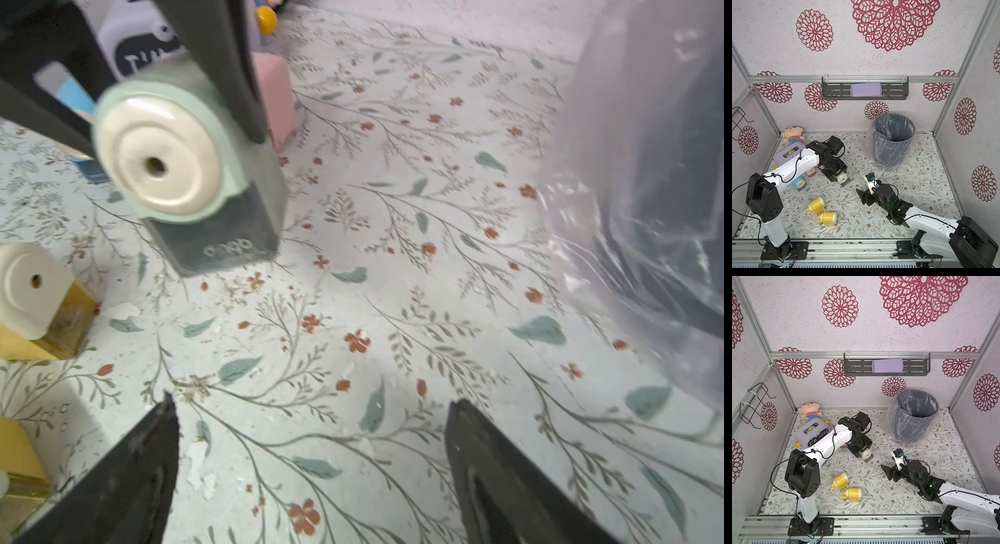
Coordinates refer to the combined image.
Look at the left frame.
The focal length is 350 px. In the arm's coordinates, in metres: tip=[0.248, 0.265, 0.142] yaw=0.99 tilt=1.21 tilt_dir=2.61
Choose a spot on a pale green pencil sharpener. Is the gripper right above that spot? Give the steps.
Pale green pencil sharpener: at (189, 167)
Going straight down, the gripper lands at: (347, 498)
Gap right in the image ≈ -0.046 m
Gap up in the image ≈ 0.077 m
Image right, in the arm's axes = (cos(yaw), sin(yaw)) = (cos(0.99), sin(0.99)) = (0.549, 0.836)
Image up, in the arm's axes = (-sin(yaw), cos(yaw)) = (-0.836, 0.549)
Move = gap right × image right + gap up × image up = -0.046 × (0.549, 0.836) + 0.077 × (-0.836, 0.549) = (-0.090, 0.004) m
Goal = tip + move = (0.248, 0.265) + (-0.090, 0.004) = (0.158, 0.269) m
Distance to move = √((-0.090)² + 0.004²) = 0.090 m
Lined up (within 0.02 m)? 0.090 ≥ 0.02, so no
